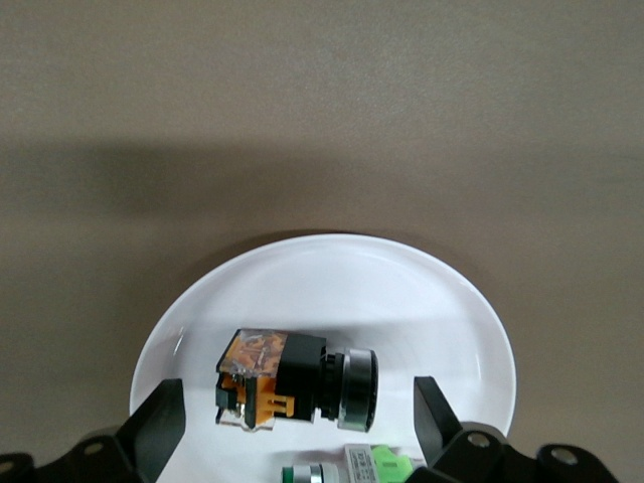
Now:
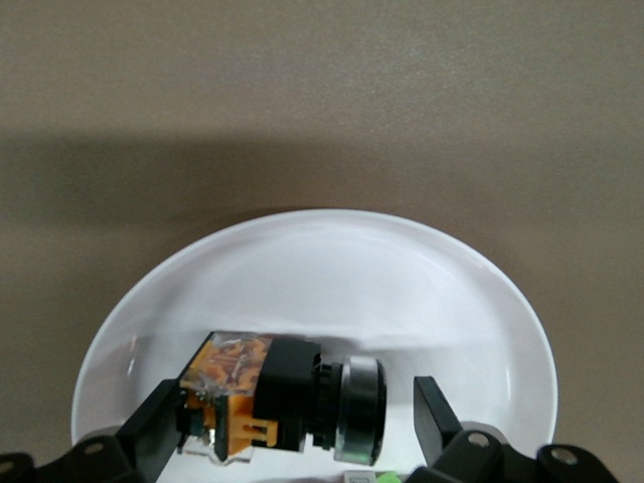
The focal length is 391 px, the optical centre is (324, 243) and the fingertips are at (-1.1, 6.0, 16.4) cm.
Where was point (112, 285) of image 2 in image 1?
[158, 293]
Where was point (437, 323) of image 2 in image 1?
[418, 319]
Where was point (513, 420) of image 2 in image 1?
[483, 399]
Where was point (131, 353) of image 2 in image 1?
[174, 347]
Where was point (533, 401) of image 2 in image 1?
[498, 387]
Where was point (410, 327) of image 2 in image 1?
[396, 322]
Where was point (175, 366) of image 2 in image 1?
[209, 357]
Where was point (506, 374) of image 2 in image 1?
[476, 362]
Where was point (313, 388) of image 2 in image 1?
[321, 372]
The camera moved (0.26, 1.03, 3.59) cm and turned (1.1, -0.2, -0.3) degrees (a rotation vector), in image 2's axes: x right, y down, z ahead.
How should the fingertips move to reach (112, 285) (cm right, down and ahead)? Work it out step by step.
In image 1: (158, 293)
Lens distortion: small
Without the rotation = (158, 293) rotated by (-1.1, 0.2, 0.3) degrees = (159, 300)
Parallax in x = 159 - 112 = 47 px
Pixels from centre = 159 - 324 = -165 px
Depth = (focal length × move right - pixels from centre × move ahead) / parallax = (391 × 0.26 - (-165) × 3.59) / 47 = (101.66 - (-592.35)) / 47 = 694.01 / 47 = 14.8 cm
Right of the camera = (x - centre x) × depth / focal length = (112 - 324) × 14.8 / 391 = -8.0 cm
Down from the camera = (y - centre y) × depth / focal length = (285 - 243) × 14.8 / 391 = 1.6 cm
Offset = (right, down, depth) - fingertips = (-8.0, 1.6, 14.8) - (-1.1, 6.0, 16.4) = (-6.9, -4.4, -1.6) cm
Between the fingers? no
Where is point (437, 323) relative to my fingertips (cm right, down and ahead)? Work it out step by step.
In image 1: (418, 319)
Lens distortion: small, but the point shifts too little to triangulate reliably
Depth ≈ 15.6 cm
Right of the camera = (x - centre x) × depth / focal length = (437 - 324) × 15.6 / 391 = 4.5 cm
Down from the camera = (y - centre y) × depth / focal length = (323 - 243) × 15.6 / 391 = 3.2 cm
Offset = (right, down, depth) - fingertips = (4.5, 3.2, 15.6) - (-1.1, 6.0, 16.4) = (5.6, -2.8, -0.8) cm
Between the fingers? no
